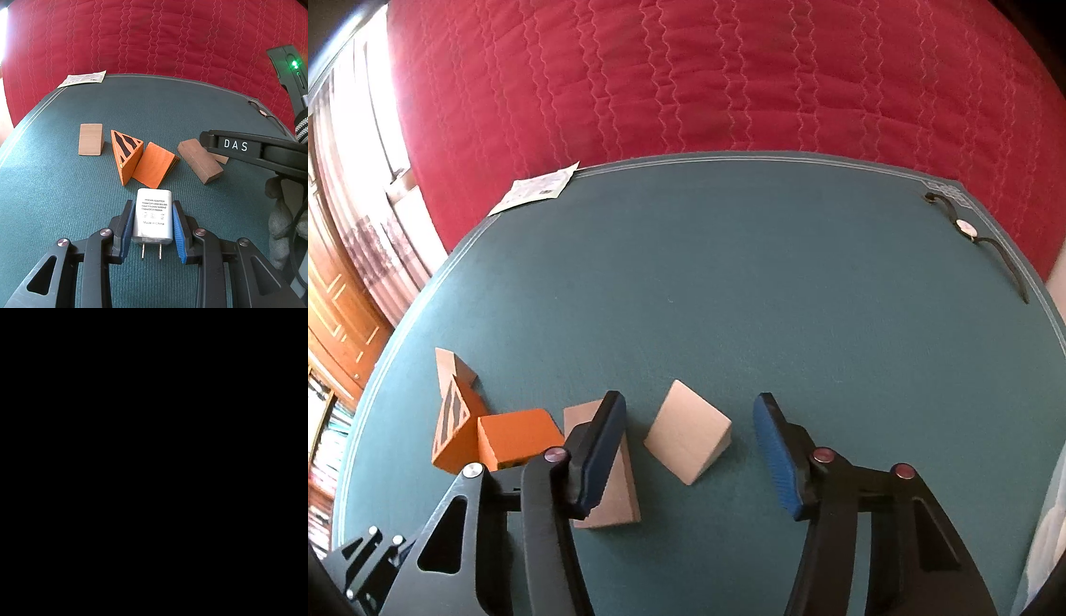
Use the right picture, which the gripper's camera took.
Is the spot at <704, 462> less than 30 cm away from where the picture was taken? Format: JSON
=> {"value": true}
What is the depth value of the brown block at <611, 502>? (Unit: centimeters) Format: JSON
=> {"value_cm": 9.5}
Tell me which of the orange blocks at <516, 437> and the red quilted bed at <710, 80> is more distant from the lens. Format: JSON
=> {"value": "red quilted bed"}
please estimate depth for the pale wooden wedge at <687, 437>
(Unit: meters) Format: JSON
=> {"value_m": 0.110}
